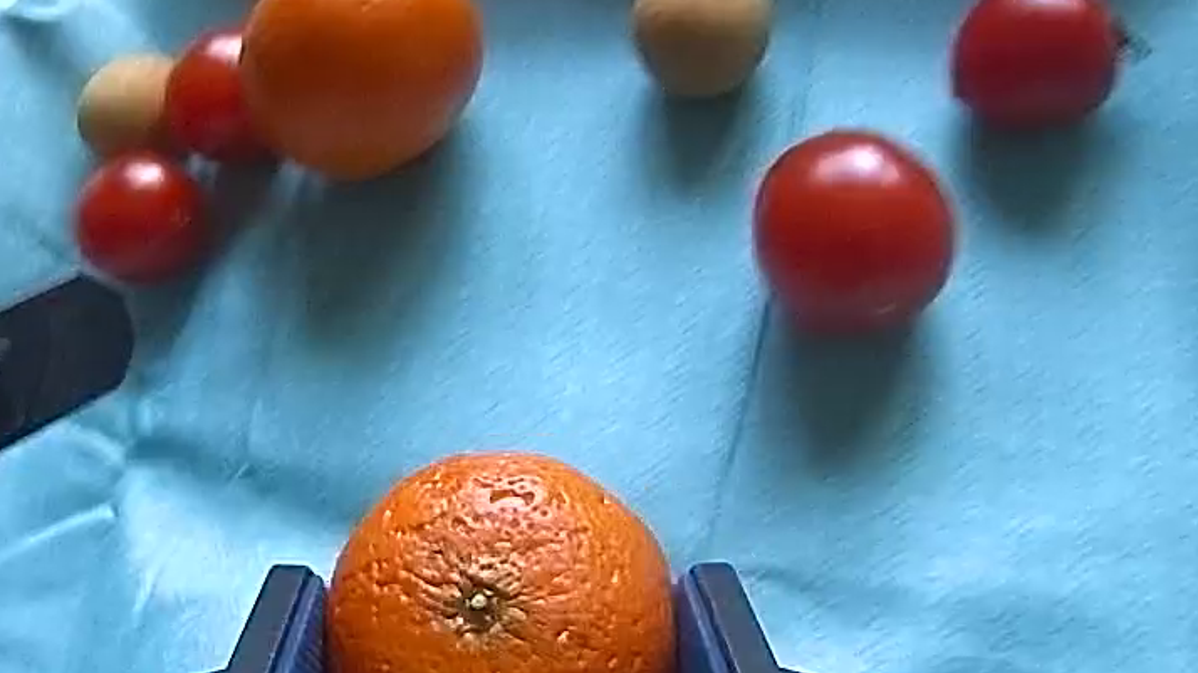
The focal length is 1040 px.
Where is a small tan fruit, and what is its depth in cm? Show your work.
Location: (700, 19)
Opposite edges: (631, 20), (770, 20)
Apparent size = 770 − 631 = 139 px
True size ≈ 2.5 cm
Distance = focal length × true size ÷ apparent size = 1040 × 2.5 ÷ 139 = 18.7 cm
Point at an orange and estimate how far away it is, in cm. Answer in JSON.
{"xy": [495, 616], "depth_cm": 10.7}
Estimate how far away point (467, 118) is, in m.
0.202
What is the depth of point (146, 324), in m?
0.207
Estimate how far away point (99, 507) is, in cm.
19.2
